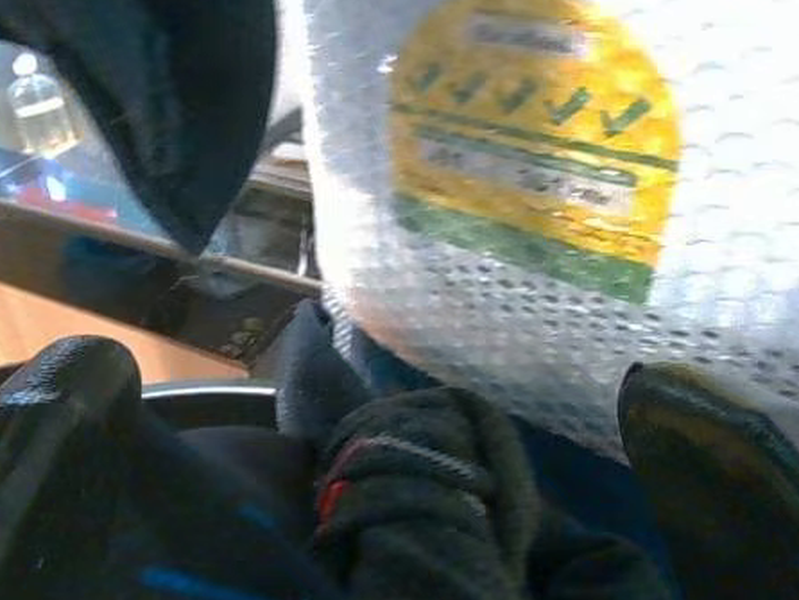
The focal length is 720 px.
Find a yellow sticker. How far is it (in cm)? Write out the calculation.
Pixel: (534, 131)
Opposite edges: (393, 88), (676, 168)
Size in pixels = sqrt((676 - 393)^2 + (168 - 88)^2) = 294 px
Physical size ≈ 7.8 cm
Depth = focal length * physical size / size in pixels = 720 * 7.8 / 294 = 19.1 cm
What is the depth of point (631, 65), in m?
0.163
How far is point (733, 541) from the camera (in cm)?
7.7
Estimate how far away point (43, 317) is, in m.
0.621
